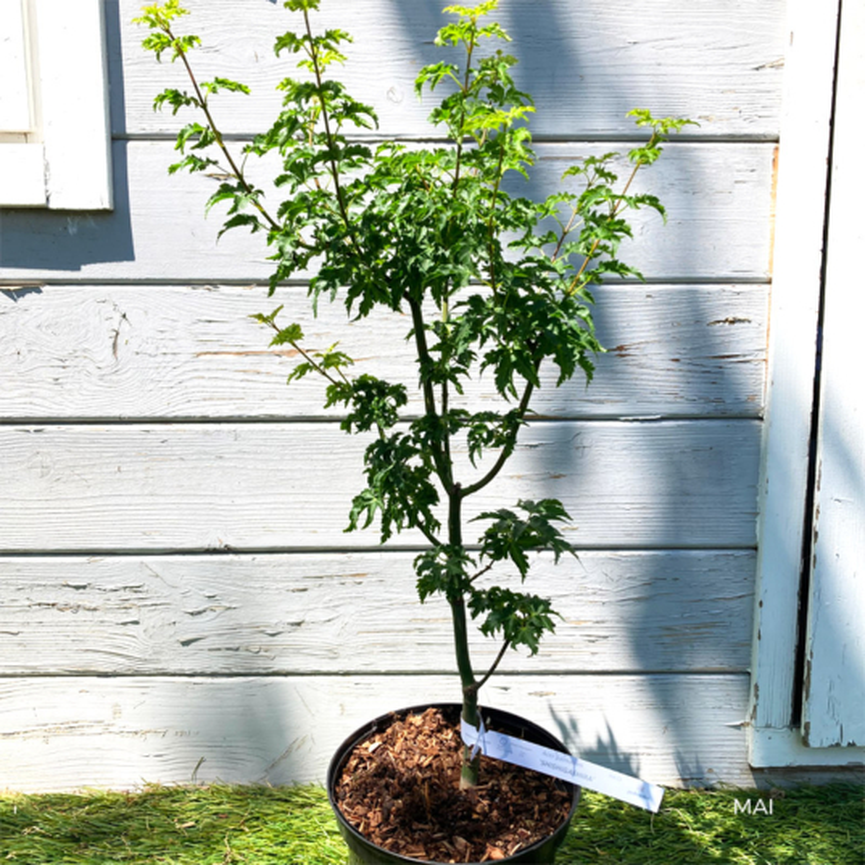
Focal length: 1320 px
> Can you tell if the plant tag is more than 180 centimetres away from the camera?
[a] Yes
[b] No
b
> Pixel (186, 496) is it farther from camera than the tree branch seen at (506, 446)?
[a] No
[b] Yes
b
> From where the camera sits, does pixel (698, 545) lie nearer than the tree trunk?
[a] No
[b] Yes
a
